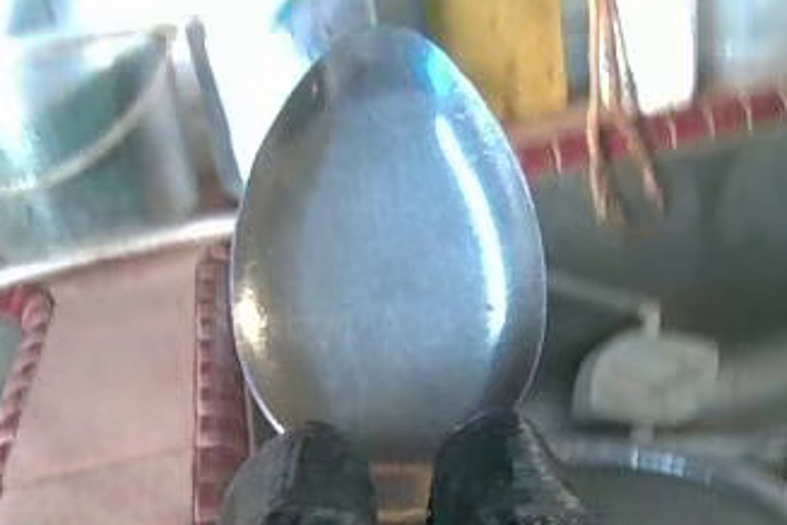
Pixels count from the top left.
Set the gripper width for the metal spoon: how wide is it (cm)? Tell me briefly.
I'd estimate 3.7 centimeters.
